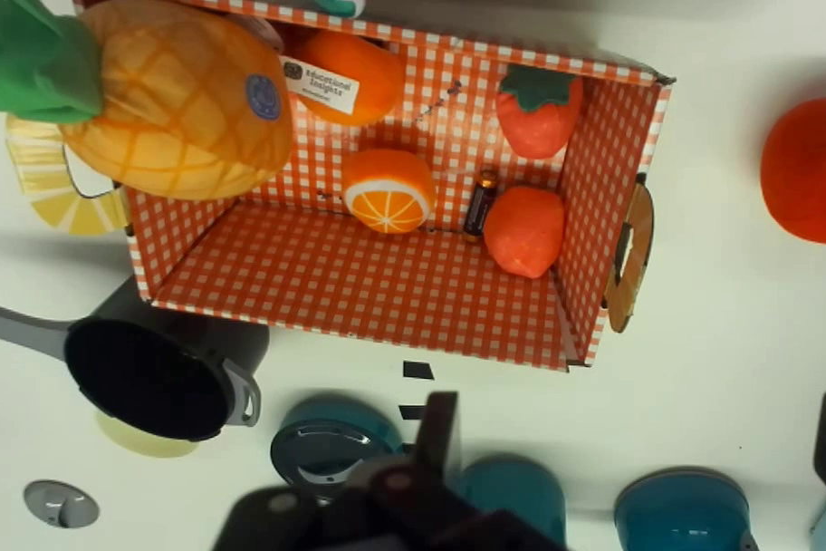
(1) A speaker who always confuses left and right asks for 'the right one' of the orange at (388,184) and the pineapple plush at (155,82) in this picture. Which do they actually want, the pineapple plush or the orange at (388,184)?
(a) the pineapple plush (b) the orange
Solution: (a)
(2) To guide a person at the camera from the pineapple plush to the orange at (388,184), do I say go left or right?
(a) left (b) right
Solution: (b)
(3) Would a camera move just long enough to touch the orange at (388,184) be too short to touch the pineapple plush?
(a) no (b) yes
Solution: (a)
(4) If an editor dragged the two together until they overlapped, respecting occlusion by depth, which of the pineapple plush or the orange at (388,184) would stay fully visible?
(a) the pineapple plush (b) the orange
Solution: (a)
